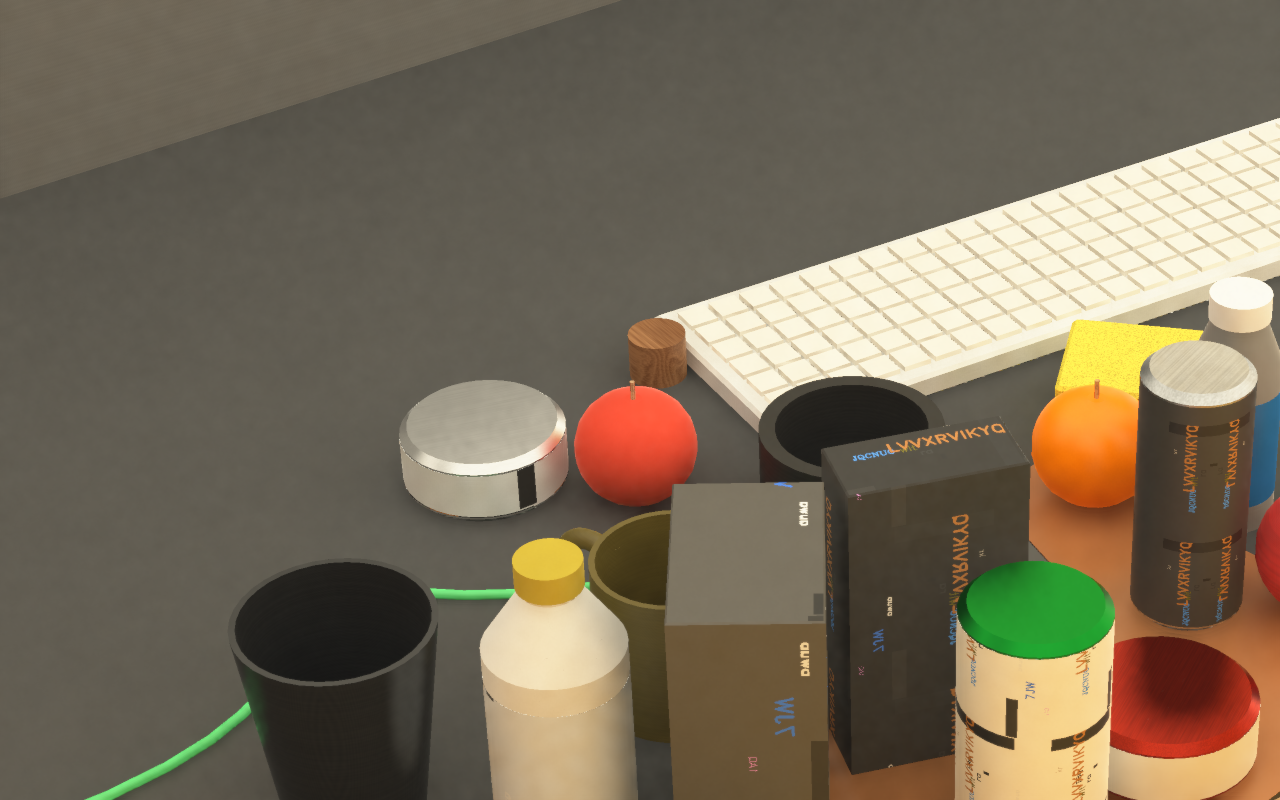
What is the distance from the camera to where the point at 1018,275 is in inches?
70.39

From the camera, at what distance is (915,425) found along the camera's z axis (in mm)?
1638

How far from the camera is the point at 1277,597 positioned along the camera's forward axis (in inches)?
60.53

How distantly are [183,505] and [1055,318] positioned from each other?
474mm

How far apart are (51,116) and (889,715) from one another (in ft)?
2.421

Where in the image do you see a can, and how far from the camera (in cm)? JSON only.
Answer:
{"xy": [484, 450], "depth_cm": 163.7}

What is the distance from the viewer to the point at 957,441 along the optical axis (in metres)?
1.414

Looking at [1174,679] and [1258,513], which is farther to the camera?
[1258,513]

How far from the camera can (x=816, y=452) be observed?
1666 mm

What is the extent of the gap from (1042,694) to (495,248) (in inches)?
24.11

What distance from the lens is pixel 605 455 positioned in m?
1.619

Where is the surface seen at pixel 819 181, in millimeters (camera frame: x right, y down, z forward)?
(105, -128, 1919)

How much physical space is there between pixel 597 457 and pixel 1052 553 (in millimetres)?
229

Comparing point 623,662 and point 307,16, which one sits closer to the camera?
point 623,662

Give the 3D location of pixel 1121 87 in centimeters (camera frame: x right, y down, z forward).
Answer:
(29.5, -19.1, 199.9)

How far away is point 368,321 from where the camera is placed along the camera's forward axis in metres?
1.812

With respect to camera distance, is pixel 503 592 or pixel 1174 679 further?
pixel 503 592

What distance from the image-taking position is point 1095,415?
160.0 cm
